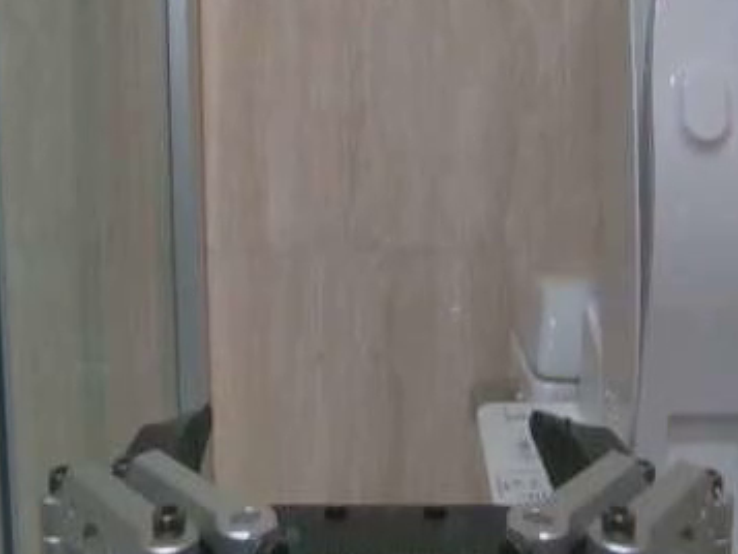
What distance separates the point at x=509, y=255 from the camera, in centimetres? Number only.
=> 78.5
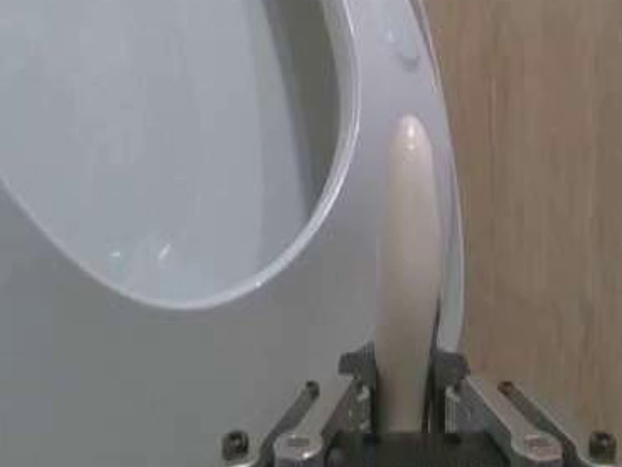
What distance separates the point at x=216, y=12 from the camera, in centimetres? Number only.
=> 34.3
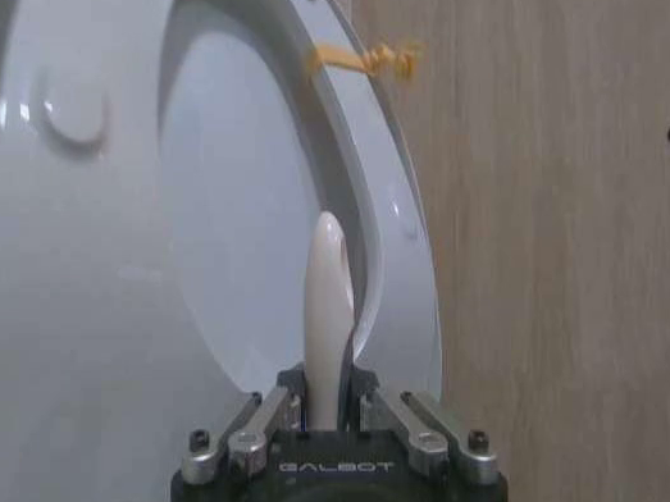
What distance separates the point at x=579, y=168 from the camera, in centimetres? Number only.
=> 62.9
